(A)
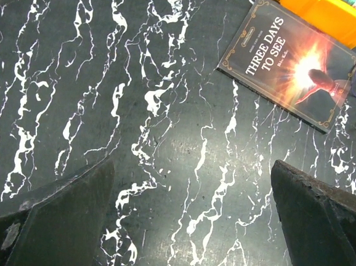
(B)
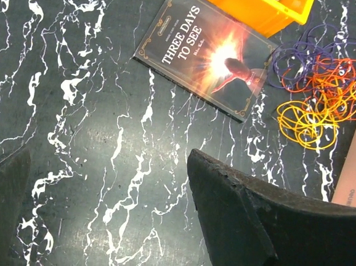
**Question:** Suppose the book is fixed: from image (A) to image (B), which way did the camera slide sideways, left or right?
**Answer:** right

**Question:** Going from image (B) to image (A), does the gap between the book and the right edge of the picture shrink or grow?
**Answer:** shrink

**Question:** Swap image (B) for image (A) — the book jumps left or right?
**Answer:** right

